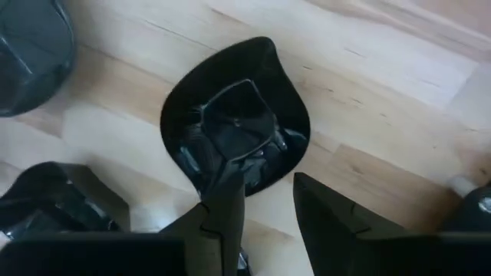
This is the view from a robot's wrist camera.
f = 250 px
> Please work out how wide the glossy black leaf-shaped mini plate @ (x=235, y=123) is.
About 8.9 cm
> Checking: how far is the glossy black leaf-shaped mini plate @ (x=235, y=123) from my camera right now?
About 15.1 cm
